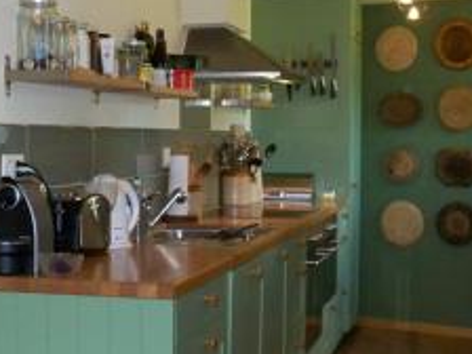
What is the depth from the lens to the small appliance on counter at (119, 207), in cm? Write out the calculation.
Edge pixels: (102, 173), (127, 246)
Actual size across the line of sight: about 27.4 cm
Size in pixels = sqrt((127 - 102)^2 + (246 - 173)^2) = 77 px
Focal length: about 1010 px
Depth = focal length * actual size / size in pixels = 1010 * 27.4 / 77 = 359.4 cm
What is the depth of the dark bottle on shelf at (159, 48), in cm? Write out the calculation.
Edge pixels: (160, 27), (158, 68)
Actual size across the line of sight: about 17.6 cm
Size in pixels = sqrt((160 - 158)^2 + (68 - 27)^2) = 41 px
Depth = focal length * actual size / size in pixels = 1010 * 17.6 / 41 = 433.6 cm
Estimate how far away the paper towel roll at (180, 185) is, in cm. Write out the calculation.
Edge pixels: (180, 152), (178, 217)
Actual size across the line of sight: about 29.0 cm
Size in pixels = sqrt((180 - 178)^2 + (217 - 152)^2) = 65 px
Depth = focal length * actual size / size in pixels = 1010 * 29.0 / 65 = 450.6 cm
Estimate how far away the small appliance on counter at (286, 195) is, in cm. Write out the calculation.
Edge pixels: (263, 192), (316, 192)
Actual size across the line of sight: about 31.5 cm
Size in pixels = 316 - 263 = 53 px
Depth = focal length * actual size / size in pixels = 1010 * 31.5 / 53 = 600.3 cm
